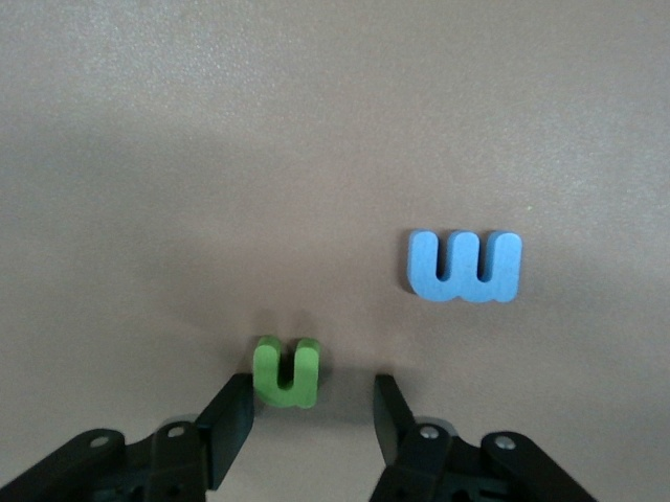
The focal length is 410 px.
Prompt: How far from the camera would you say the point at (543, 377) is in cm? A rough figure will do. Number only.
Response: 15

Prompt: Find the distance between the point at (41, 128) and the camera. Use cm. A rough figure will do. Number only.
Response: 13

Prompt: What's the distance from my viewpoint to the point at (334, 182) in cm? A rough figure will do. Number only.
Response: 14

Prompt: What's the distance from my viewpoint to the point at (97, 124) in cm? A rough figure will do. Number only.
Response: 13

